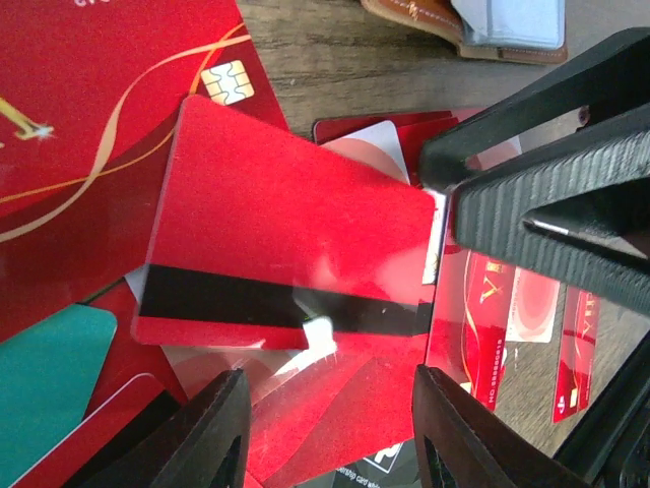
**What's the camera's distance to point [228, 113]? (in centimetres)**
approximately 9.1 centimetres

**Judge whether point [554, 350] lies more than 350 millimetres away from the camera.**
no

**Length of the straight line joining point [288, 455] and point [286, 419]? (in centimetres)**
approximately 1.1 centimetres

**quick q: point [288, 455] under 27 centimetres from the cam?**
yes

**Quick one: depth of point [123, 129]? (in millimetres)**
approximately 79 millimetres

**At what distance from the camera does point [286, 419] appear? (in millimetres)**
approximately 107 millimetres

